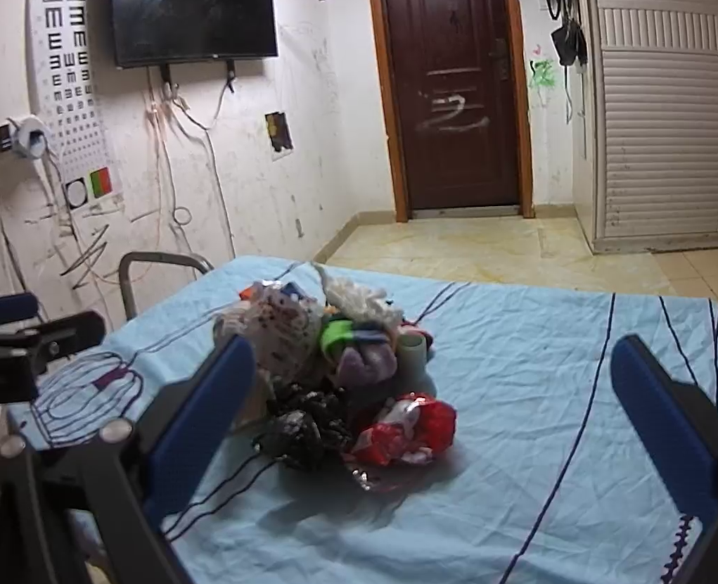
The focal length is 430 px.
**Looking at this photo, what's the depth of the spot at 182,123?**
1.34 m

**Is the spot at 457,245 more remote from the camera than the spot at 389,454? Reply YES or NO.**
YES

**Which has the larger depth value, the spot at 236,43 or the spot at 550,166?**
the spot at 550,166

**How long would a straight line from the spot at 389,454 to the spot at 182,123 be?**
1.44 m

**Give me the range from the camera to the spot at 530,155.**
2.38 m

